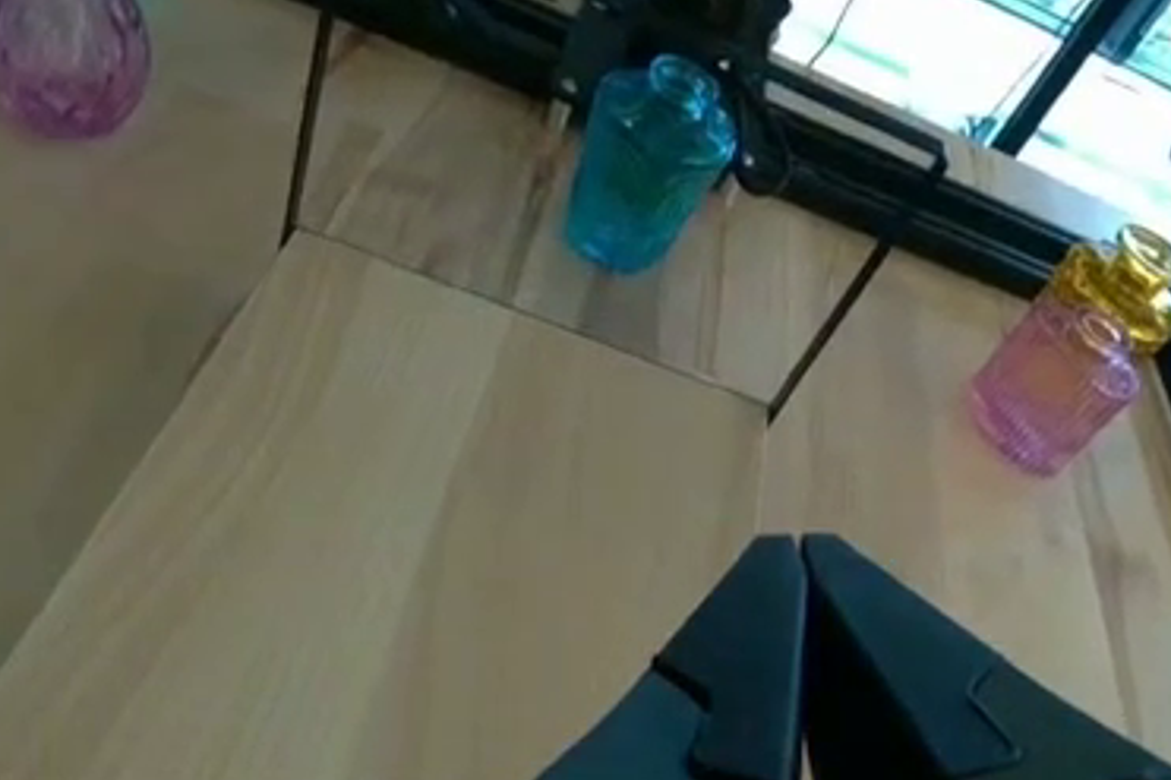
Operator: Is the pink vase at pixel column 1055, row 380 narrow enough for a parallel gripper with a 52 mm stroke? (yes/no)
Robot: No
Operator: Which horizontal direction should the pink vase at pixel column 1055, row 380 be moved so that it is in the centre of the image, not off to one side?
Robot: Left
